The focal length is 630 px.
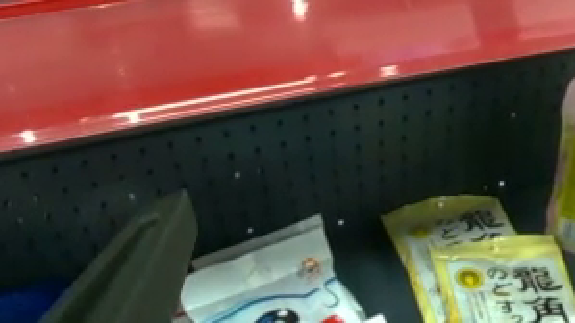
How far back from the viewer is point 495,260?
600 millimetres

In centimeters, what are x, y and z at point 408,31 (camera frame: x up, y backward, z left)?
(4.3, -21.2, -4.1)

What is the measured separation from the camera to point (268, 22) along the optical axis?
20.6 centimetres

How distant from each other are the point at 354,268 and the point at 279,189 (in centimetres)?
11.2

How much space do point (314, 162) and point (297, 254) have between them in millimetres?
99

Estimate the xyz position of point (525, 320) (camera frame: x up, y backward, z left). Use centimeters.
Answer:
(-14.5, -54.3, -21.9)

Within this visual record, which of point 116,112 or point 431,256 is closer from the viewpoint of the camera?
point 116,112

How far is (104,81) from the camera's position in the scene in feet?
0.668

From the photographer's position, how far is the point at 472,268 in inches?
23.38

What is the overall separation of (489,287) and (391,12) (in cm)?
43.0

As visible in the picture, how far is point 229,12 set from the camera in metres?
0.204

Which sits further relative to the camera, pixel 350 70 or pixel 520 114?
pixel 520 114

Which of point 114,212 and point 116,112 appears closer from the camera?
point 116,112

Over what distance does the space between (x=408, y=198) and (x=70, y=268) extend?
350 mm

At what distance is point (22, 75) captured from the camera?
201 mm

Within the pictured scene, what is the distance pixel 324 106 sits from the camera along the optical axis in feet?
2.005

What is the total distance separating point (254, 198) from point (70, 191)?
166mm

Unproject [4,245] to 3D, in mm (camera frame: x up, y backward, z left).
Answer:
(-80, -622, 255)

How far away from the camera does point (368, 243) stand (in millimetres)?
672

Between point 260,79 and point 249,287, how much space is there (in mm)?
398

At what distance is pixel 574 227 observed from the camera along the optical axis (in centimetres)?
60.2
